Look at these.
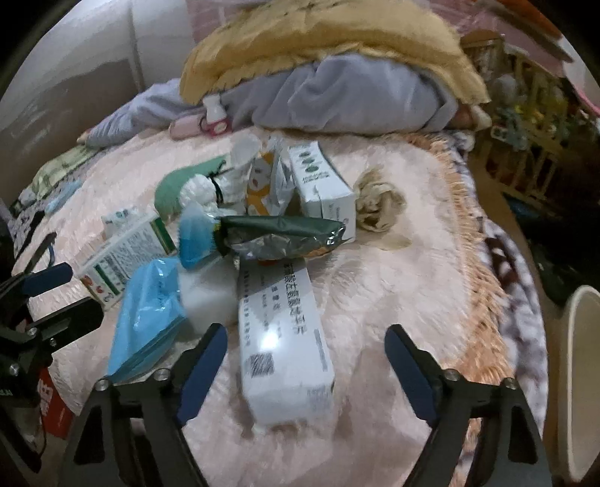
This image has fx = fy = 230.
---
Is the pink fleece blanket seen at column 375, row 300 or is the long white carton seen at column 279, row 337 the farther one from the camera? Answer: the pink fleece blanket
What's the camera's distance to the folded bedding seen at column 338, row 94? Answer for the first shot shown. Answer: about 253 mm
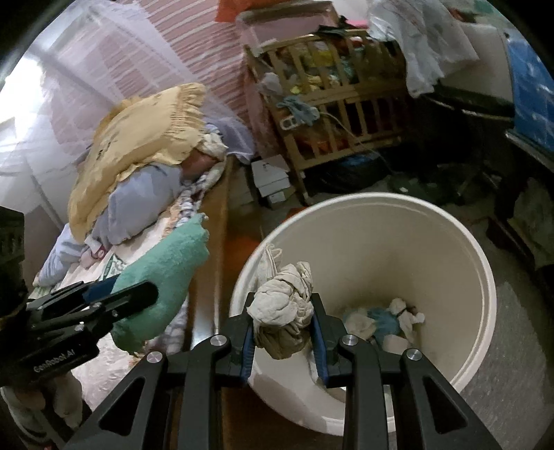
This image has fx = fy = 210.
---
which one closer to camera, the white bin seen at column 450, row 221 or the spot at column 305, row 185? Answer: the white bin seen at column 450, row 221
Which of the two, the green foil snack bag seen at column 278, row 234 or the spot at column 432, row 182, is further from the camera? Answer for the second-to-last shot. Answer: the spot at column 432, row 182
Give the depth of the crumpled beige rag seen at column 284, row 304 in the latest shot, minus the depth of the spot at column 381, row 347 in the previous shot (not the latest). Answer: -25 mm
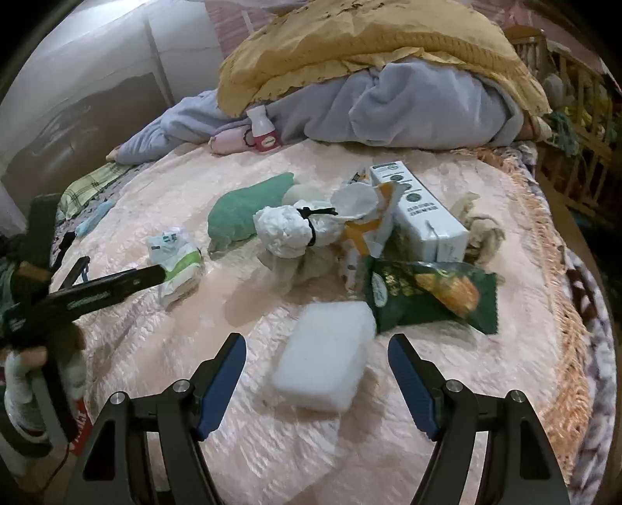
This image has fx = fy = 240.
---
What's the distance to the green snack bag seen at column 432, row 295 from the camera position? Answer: about 130 mm
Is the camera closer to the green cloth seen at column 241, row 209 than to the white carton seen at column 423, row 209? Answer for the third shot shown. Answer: nope
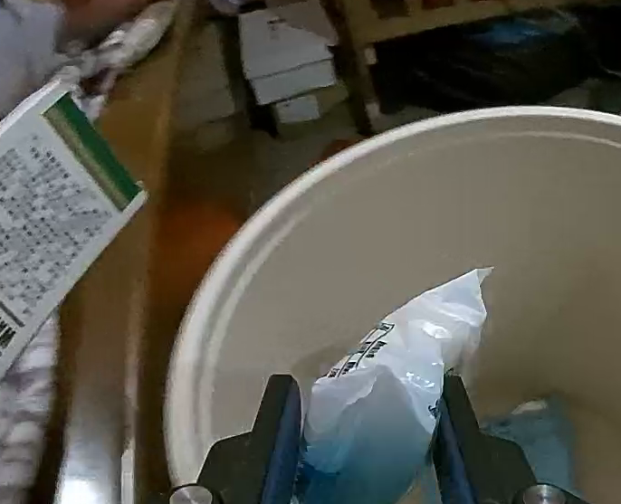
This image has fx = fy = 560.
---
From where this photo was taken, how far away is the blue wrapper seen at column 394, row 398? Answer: about 106 mm
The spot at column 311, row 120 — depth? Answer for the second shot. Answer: about 787 mm
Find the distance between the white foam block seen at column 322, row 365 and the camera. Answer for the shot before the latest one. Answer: about 111 mm
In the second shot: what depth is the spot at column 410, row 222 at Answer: about 233 mm
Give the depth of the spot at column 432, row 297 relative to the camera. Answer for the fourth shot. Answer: about 145 mm
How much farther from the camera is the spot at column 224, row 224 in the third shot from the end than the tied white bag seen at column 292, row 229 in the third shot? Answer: 211 mm
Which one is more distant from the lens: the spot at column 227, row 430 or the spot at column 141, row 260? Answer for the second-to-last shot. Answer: the spot at column 141, row 260
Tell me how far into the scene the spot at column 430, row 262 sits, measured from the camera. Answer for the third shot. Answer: about 134 mm
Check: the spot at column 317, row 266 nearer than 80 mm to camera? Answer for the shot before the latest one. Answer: nope
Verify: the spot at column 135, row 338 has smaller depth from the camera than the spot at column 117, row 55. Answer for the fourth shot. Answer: yep
